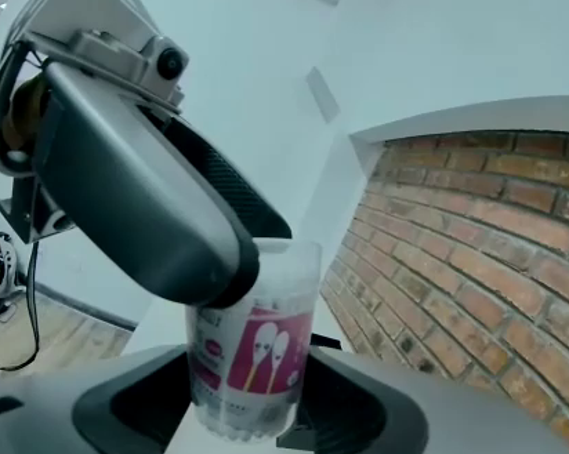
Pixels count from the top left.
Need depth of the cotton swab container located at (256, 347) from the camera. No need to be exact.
about 0.07 metres

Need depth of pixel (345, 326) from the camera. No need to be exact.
about 0.67 metres

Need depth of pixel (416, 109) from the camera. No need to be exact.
about 0.47 metres

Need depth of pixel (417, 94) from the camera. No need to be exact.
about 0.47 metres

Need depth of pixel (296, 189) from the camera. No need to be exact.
about 0.95 metres

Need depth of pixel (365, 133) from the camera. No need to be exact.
about 0.73 metres

